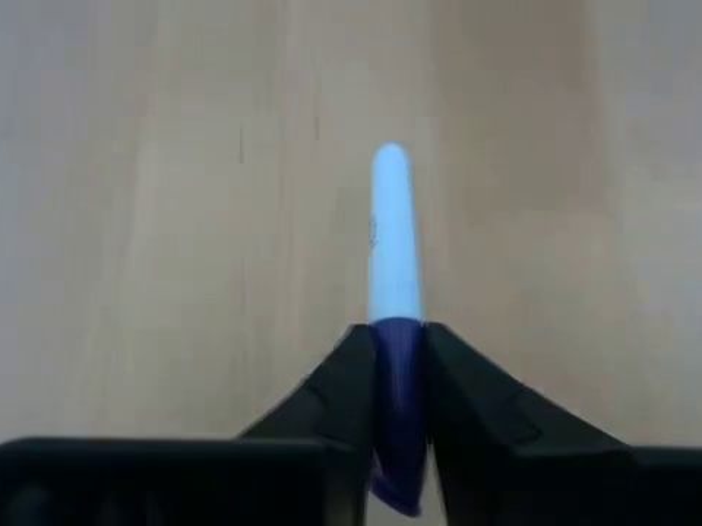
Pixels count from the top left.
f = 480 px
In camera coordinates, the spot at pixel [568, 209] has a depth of 12.6 cm.
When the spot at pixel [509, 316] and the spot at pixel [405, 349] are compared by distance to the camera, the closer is the spot at pixel [405, 349].
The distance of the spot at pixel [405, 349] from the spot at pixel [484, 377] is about 2.1 cm.
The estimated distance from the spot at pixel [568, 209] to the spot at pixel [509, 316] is 3.4 cm.
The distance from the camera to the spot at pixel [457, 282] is 12.4 cm.
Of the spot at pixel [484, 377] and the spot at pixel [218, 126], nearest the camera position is the spot at pixel [484, 377].
